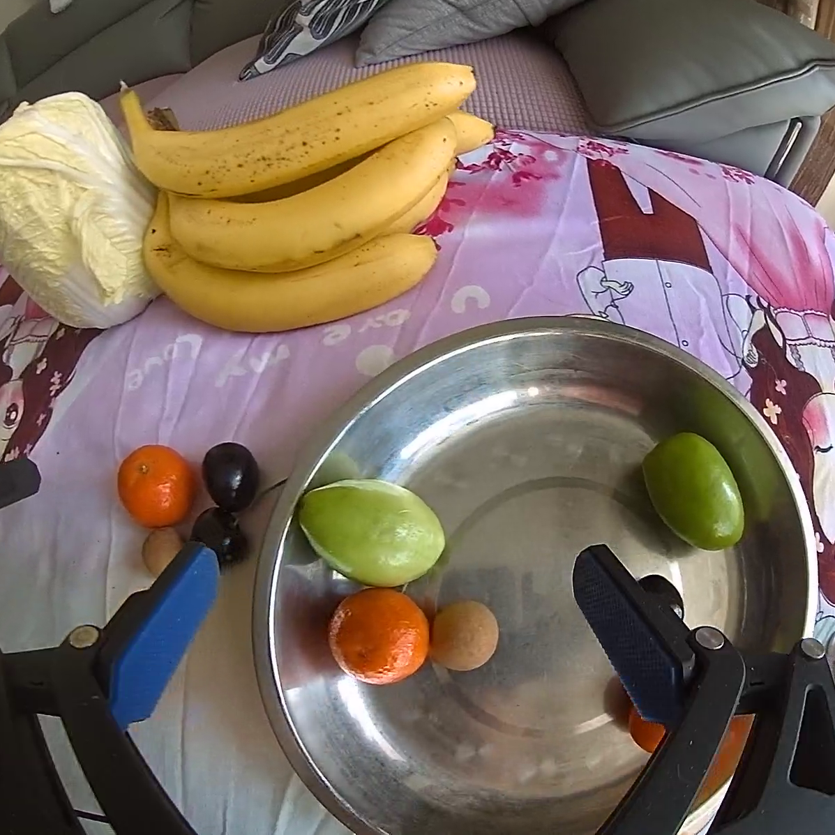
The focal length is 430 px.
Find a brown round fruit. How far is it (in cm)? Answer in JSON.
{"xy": [463, 631], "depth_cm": 14.2}
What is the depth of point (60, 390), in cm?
24.6
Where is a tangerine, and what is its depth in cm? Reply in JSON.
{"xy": [378, 631], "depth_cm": 13.9}
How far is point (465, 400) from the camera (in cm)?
18.7
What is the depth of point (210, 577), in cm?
10.0
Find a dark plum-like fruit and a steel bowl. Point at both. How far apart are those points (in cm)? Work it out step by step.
Dark plum-like fruit: pixel (231, 474), depth: about 17.8 cm
Steel bowl: pixel (522, 427), depth: about 18.9 cm
Gap in the image plane: about 13.1 cm
Depth gap = 18.9 - 17.8 = 1.1 cm
Straight-line distance = sqrt(gap in the image plane^2 + depth gap^2) = sqrt(13.1^2 + 1.1^2) = 13.1 cm
